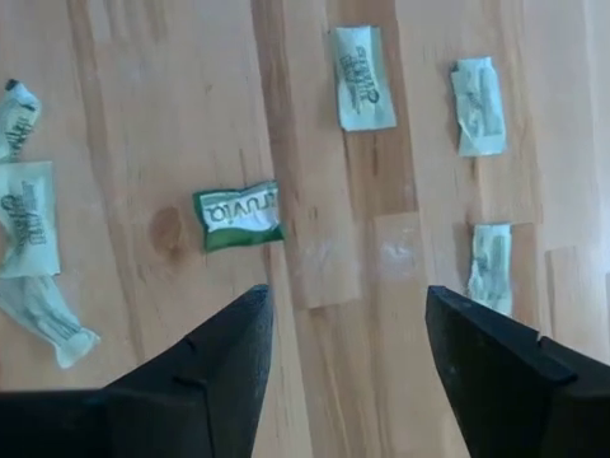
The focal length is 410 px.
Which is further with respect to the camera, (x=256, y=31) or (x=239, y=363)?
(x=256, y=31)

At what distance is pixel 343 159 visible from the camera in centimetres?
24.9

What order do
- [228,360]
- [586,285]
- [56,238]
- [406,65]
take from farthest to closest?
[586,285]
[406,65]
[56,238]
[228,360]

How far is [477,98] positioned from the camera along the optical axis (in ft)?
0.84

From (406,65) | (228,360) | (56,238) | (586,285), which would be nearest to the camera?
(228,360)

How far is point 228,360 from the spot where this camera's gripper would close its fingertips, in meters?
0.05

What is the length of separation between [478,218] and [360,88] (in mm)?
112

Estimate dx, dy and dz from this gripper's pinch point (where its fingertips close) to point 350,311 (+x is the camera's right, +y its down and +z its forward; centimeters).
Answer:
(1.5, 3.2, 14.6)

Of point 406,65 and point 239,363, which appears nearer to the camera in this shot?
point 239,363

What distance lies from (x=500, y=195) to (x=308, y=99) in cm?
13.9

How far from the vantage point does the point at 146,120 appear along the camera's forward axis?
23.1cm

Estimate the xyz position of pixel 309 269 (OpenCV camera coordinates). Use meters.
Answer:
(0.003, 0.024, 0.249)

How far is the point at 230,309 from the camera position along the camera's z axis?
3.54 inches

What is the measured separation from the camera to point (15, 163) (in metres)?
0.22

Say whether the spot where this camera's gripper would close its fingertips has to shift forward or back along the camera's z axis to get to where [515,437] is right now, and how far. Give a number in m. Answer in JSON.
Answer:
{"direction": "back", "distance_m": 0.042}

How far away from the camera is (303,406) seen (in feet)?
0.83

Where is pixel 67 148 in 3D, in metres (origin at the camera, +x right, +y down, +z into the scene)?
(-0.128, -0.044, 0.225)

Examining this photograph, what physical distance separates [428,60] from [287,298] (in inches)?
6.71

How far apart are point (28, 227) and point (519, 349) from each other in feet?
0.77

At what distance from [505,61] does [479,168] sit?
0.233 feet

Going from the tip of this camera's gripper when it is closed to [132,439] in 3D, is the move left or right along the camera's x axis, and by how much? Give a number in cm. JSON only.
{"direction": "left", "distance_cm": 3.0}

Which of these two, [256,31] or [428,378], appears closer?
[256,31]

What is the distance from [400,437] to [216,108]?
234mm

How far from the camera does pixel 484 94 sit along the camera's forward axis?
0.26 meters

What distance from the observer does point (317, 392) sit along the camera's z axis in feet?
0.83

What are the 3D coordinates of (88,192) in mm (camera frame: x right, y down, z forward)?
(-119, -20, 228)

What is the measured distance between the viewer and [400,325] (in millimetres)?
260
